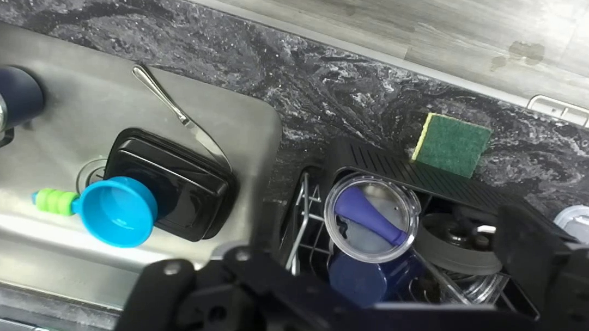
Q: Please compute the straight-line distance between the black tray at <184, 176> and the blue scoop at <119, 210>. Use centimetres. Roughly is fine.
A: About 12 centimetres
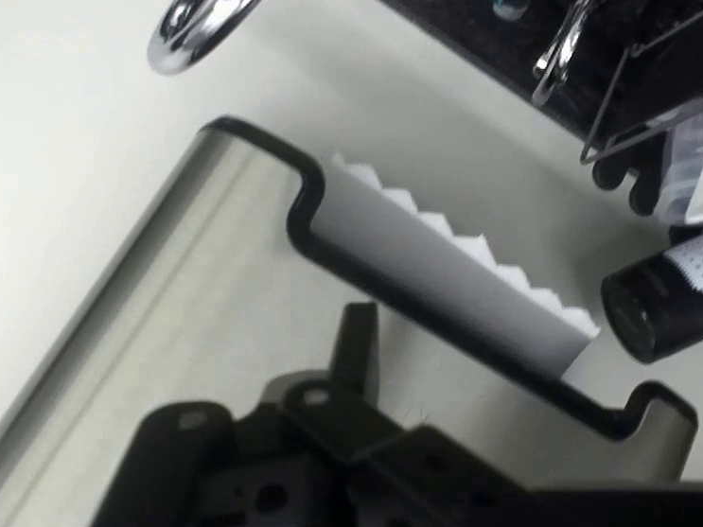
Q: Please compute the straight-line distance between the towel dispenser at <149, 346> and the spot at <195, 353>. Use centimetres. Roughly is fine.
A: About 2 centimetres
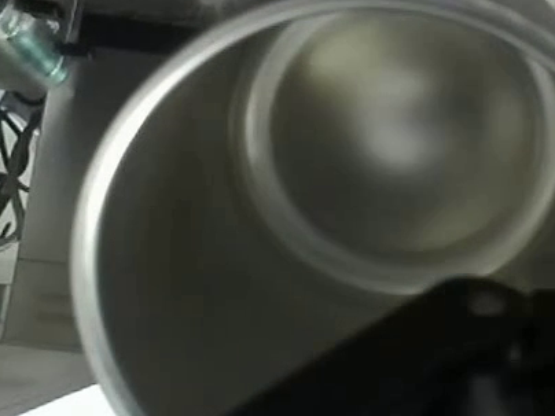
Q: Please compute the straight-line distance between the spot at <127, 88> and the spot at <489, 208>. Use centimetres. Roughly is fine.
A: About 128 centimetres
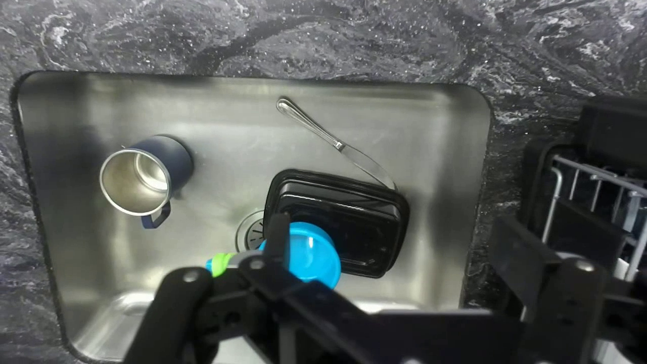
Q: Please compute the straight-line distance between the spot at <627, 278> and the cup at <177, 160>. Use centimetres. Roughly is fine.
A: About 49 centimetres
